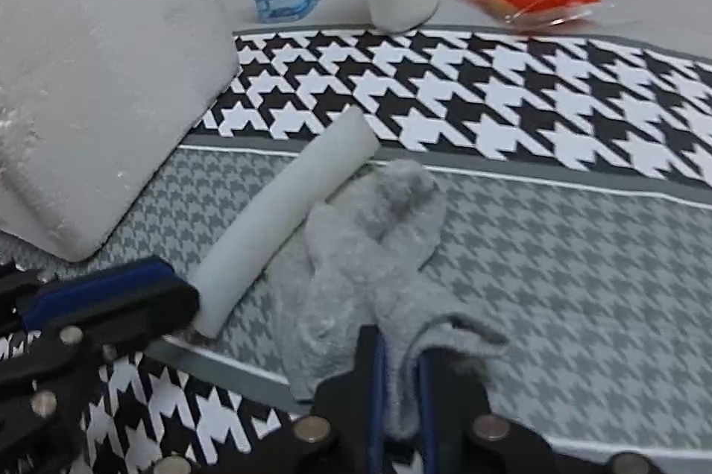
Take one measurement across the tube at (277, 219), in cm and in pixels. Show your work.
Physical span ≈ 2.1 cm
Endpoints: (252, 198), (293, 233)
Span in pixels = √((293 - 252)² + (233 - 198)²) = 54 px
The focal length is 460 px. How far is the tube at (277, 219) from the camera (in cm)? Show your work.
Depth = focal length · physical span / span in pixels = 460 · 2.1 / 54 = 17.9 cm
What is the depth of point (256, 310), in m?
0.163
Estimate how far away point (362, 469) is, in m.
0.071
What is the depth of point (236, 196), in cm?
20.4
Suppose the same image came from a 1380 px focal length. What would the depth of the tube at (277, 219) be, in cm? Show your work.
Depth = focal length · physical span / span in pixels = 1380 · 2.1 / 54 = 53.7 cm
